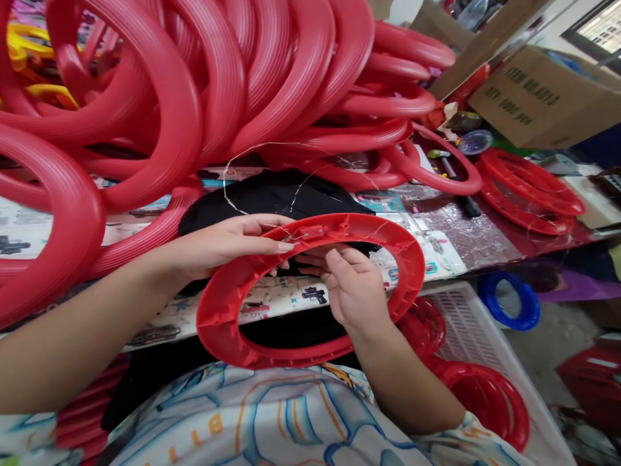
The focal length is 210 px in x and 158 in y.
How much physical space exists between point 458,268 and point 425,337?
1.868 feet

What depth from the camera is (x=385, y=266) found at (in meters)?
0.336

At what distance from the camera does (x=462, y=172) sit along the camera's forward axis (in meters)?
0.486

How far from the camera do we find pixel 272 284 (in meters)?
0.270

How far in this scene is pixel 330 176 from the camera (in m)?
0.350

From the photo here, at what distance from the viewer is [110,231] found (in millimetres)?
249

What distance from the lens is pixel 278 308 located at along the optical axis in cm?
26.0

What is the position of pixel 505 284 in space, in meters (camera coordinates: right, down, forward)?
(0.997, 0.353, 1.129)

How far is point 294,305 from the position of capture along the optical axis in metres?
0.267

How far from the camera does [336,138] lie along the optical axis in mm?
308

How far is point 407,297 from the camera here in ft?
1.024

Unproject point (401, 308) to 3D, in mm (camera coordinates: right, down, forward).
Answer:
(131, 146, 312)

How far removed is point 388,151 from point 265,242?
1.149ft

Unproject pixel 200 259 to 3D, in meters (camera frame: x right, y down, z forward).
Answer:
(-0.089, 0.028, 0.164)

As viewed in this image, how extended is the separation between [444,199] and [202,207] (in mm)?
476

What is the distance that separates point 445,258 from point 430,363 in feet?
2.318

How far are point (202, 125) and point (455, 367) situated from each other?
1146 mm
